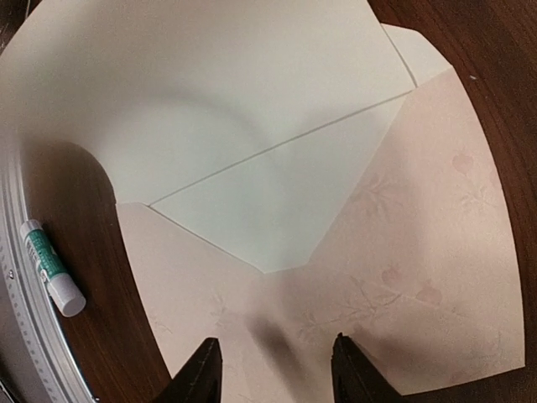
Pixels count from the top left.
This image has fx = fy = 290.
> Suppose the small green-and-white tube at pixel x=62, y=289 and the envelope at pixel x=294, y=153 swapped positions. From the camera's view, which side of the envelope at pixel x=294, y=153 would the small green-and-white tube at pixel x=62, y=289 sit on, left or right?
right
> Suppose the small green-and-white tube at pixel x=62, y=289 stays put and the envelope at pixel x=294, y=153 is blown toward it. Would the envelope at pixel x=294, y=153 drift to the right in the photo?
no
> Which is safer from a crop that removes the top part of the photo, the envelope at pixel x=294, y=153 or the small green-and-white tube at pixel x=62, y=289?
the small green-and-white tube
